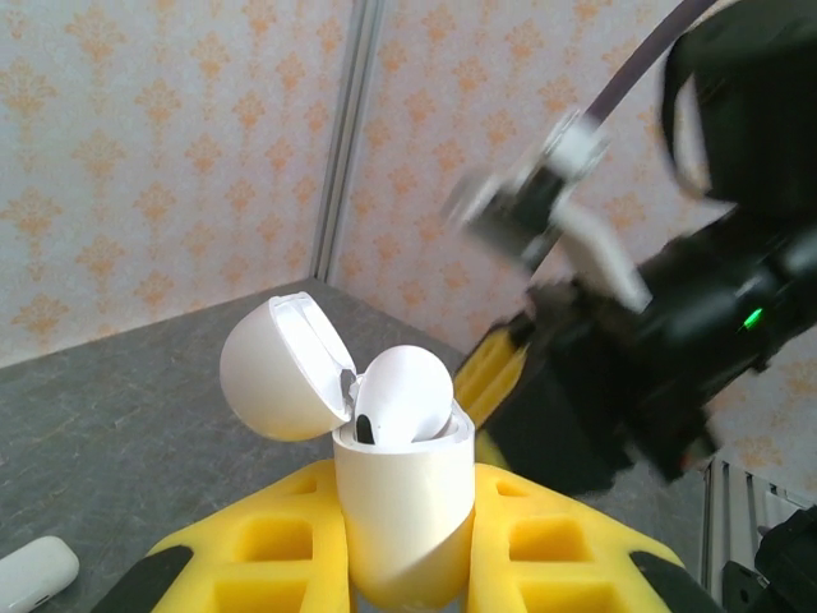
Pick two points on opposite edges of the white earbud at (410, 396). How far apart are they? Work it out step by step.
Real size ≈ 1.6 cm
Edge pixels: (355, 396), (452, 396)
Size in pixels = 452 − 355 = 97 px
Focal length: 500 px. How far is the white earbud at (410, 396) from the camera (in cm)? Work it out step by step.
Distance = focal length × real size / size in pixels = 500 × 1.6 / 97 = 8.2 cm
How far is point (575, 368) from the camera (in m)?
0.181
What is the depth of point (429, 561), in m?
0.073
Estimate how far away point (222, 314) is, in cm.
75.1
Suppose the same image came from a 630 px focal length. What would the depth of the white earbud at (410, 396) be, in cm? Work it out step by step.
Distance = focal length × real size / size in pixels = 630 × 1.6 / 97 = 10.4 cm
